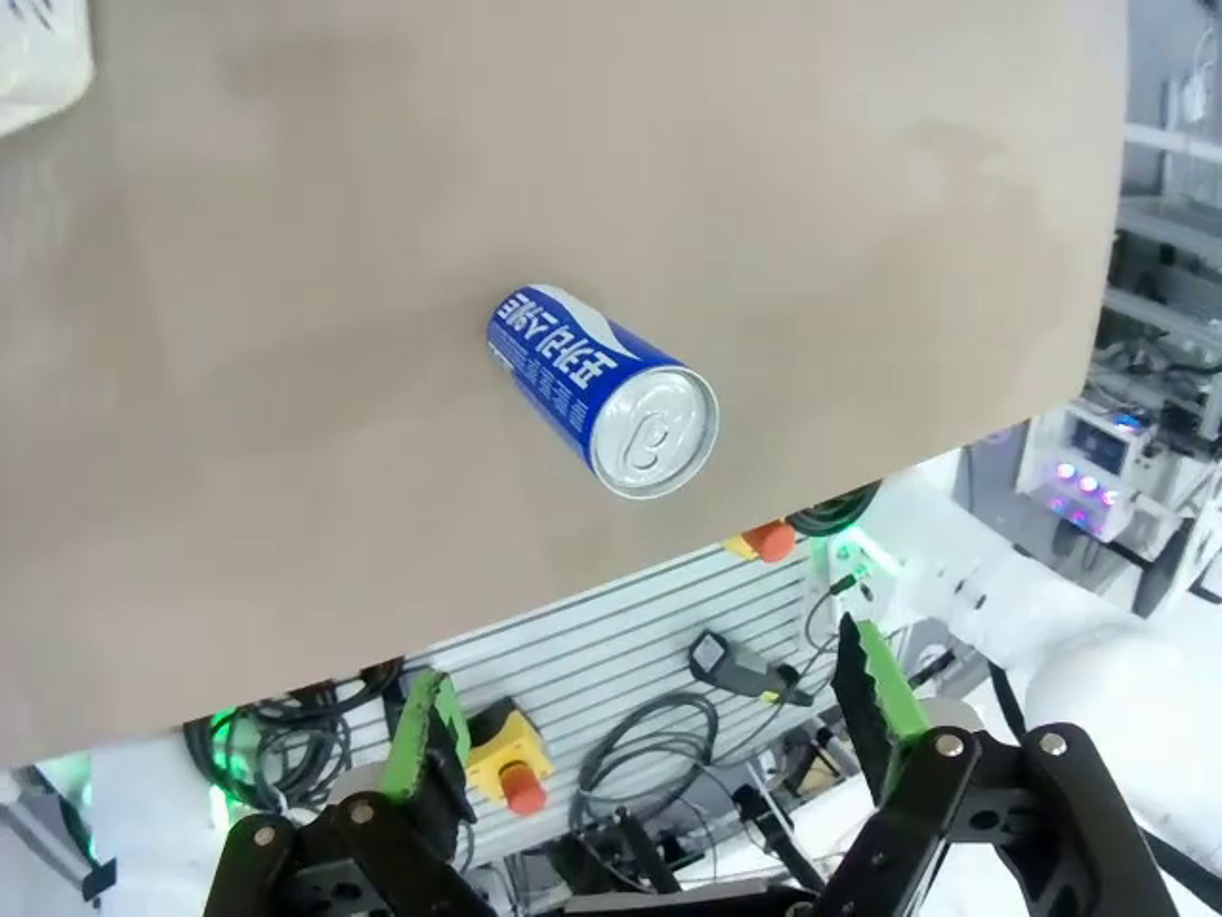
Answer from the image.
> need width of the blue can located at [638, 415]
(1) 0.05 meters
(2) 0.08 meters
(1)
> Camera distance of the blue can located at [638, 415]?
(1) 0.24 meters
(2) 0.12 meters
(1)
